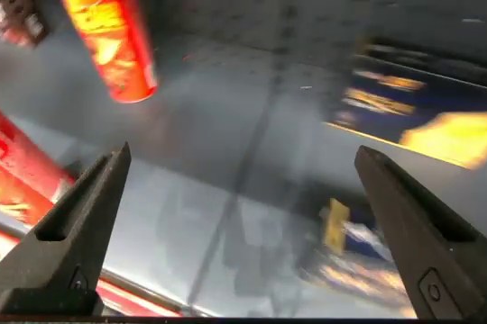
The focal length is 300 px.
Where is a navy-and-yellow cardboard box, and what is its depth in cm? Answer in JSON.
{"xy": [428, 102], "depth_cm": 31.1}
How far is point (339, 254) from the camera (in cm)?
22.4
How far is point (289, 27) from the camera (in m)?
0.333
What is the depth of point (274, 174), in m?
0.358
